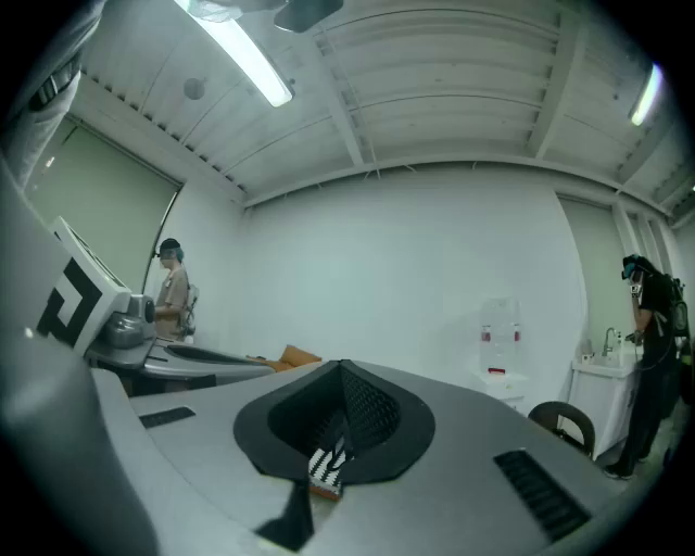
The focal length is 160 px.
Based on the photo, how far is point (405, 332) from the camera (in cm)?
127.2

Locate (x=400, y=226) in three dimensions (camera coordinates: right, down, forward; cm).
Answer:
(51.3, -50.7, 150.9)

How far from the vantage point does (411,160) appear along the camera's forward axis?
139.8cm

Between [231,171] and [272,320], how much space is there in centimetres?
208.8

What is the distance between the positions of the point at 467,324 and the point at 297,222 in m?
2.107

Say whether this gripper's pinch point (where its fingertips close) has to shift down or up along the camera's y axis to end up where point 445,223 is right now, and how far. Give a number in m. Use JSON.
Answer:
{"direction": "up", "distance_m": 0.574}

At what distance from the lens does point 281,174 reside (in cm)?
186.9

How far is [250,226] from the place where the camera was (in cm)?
230.1

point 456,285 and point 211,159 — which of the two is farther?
point 211,159

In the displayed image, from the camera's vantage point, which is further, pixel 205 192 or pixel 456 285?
pixel 205 192

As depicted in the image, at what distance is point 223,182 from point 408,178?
2474 mm

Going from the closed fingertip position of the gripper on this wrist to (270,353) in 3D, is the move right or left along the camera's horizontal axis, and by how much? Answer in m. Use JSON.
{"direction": "left", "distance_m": 0.825}

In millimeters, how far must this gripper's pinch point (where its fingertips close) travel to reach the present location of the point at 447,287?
1414

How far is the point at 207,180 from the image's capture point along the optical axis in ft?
5.463

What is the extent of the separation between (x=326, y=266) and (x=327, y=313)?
47.2 centimetres

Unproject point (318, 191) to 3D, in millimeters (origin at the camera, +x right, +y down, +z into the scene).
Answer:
(-371, -1143, 1992)

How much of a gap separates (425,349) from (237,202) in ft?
10.030

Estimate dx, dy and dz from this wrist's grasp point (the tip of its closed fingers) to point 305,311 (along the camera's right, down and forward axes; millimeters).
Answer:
(-411, 274, 1510)

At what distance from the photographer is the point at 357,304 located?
1.465 metres

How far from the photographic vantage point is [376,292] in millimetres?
1435

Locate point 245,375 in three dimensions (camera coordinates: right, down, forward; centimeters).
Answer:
(-7.0, 6.7, 9.4)

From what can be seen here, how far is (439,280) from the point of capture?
50.33 inches

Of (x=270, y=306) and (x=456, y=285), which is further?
(x=270, y=306)

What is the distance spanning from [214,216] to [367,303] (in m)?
2.325

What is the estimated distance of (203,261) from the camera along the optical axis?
169.7 cm
